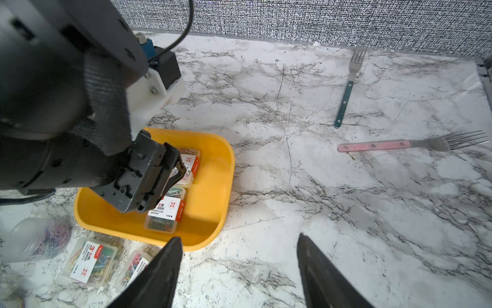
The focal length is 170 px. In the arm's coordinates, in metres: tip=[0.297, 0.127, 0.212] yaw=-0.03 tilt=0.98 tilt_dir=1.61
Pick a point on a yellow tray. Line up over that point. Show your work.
Yellow tray: pixel (98, 217)
Spot straight below the gripper: (253, 251)
Error right in the image ≈ -0.256 m
Error up in the image ≈ 0.044 m
Image right, in the arm's axes = (cos(yaw), sin(yaw)) = (cos(-0.03), sin(-0.03)) = (1.000, -0.030)
Image up, in the arm's axes = (-sin(yaw), cos(yaw)) = (0.030, 1.000)
Move = error right * image right + error up * image up = -0.256 * (1.000, -0.030) + 0.044 * (0.030, 1.000) = (-0.255, 0.052) m
Target = tip + move = (0.297, 0.127) + (-0.255, 0.052) = (0.042, 0.179) m
Length of the move = sqrt((-0.255)^2 + 0.052^2) = 0.260 m
Lined up before the move (within 0.02 m)? 0.260 >= 0.02, so no
